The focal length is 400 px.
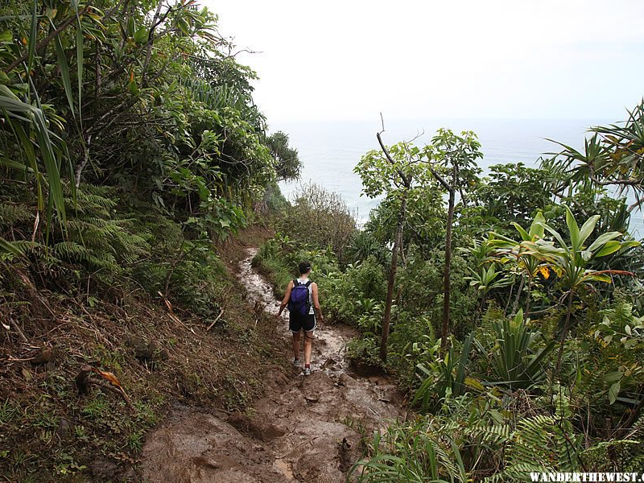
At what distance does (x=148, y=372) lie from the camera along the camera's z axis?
11.1 ft

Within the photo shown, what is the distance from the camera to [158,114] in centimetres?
466

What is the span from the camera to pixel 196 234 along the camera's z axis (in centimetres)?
610

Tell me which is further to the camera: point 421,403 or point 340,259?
point 340,259

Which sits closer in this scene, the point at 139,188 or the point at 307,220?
the point at 139,188

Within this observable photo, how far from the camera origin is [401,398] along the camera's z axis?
4784mm

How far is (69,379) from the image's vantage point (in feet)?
8.76

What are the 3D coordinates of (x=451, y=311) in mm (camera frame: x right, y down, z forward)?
(1779, 960, 5519)

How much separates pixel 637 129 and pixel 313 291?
6.36 meters

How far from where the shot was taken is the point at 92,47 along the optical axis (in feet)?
13.0

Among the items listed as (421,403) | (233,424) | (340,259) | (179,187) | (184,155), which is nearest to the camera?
(233,424)

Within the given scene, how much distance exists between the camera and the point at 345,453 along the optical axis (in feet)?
10.8

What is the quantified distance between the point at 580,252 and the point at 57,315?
3875 millimetres

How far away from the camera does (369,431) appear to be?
3806mm

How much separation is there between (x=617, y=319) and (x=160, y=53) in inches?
193

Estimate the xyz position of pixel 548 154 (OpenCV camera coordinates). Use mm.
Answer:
(4515, -1726, 8015)

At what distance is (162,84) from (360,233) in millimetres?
7763

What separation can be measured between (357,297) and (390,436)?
4.60 m

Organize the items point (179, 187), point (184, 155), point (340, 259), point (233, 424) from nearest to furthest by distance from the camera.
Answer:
point (233, 424) < point (179, 187) < point (184, 155) < point (340, 259)

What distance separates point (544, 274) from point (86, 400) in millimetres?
3490

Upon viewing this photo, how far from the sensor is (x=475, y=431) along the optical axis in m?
2.41

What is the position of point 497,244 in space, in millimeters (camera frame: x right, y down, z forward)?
(1477, 24, 3388)

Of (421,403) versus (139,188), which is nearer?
(421,403)
